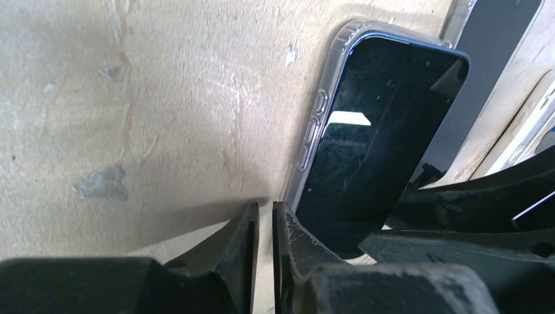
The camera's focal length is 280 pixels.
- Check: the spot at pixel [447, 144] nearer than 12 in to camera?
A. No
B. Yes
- B
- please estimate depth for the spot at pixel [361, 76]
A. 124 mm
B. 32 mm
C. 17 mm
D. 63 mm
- A
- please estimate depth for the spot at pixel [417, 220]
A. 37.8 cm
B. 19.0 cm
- B
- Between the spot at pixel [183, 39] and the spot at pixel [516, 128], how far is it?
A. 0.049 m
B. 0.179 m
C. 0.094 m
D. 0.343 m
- D
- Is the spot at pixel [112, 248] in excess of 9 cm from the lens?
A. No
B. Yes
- B
